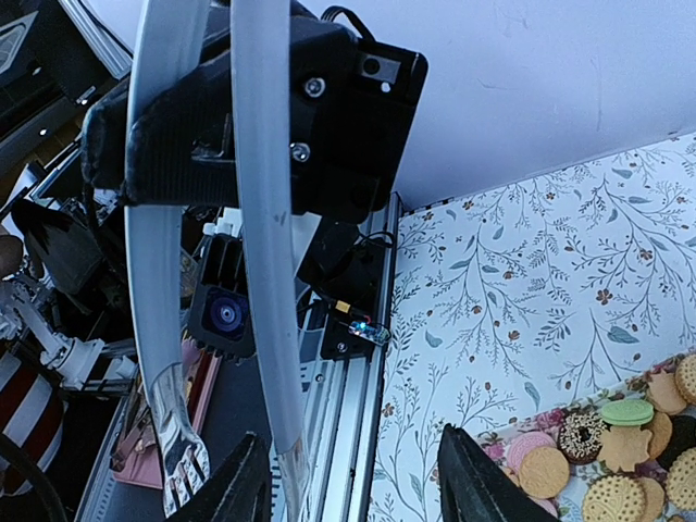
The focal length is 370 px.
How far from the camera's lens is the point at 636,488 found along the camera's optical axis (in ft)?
0.57

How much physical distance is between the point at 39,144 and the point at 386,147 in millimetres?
5031

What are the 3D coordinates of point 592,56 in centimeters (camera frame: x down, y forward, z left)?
(-29.4, 40.2, -35.3)

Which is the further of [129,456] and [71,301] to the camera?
[71,301]

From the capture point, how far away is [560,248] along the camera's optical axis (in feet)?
1.26

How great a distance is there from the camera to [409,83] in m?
0.12

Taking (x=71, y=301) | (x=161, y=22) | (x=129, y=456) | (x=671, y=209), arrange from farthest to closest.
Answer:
(x=71, y=301) > (x=129, y=456) > (x=671, y=209) > (x=161, y=22)

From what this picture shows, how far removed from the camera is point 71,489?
505 mm

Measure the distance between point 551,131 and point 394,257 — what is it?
0.33 metres

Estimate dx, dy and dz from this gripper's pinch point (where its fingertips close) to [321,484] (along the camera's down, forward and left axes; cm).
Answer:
(17.8, 23.7, 3.0)

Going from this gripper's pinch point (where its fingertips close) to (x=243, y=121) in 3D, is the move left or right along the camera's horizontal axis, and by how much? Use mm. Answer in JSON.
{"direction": "left", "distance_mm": 19}

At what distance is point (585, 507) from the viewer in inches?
7.55

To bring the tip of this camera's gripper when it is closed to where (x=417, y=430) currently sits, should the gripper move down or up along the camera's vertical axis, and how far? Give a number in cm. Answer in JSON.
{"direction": "down", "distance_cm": 11.3}

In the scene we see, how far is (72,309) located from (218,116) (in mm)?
3209

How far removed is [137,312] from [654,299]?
40.4 cm

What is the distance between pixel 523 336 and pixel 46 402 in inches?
40.32

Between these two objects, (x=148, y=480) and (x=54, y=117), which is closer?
(x=148, y=480)

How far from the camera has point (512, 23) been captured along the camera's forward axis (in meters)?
0.41

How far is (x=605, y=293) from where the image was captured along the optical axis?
316 millimetres

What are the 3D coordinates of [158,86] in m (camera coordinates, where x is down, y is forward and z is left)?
(-0.035, 0.062, 0.038)

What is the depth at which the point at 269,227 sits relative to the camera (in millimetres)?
65

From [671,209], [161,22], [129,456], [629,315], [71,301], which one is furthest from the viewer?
[71,301]

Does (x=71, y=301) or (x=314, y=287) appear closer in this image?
(x=314, y=287)

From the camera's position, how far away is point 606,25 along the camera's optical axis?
363 mm

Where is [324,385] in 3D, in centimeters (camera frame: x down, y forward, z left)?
(15.0, 42.2, 2.9)

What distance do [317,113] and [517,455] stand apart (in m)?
0.29

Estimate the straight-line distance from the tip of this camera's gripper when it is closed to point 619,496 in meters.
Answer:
0.24
